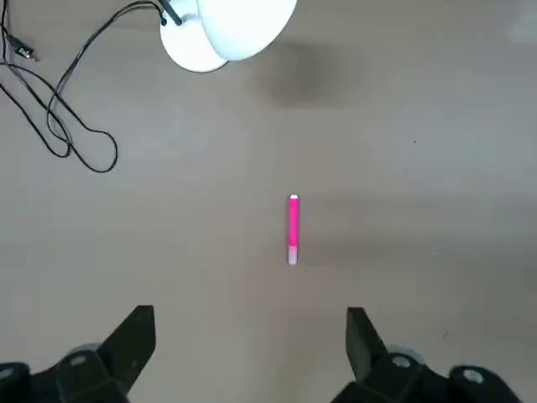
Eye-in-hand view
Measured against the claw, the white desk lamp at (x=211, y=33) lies left.
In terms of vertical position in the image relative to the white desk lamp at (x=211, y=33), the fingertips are further down.
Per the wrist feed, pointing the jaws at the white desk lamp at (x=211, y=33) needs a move up.
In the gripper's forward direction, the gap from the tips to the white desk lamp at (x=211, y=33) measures 20.4cm.
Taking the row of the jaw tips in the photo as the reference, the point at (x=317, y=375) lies below it.
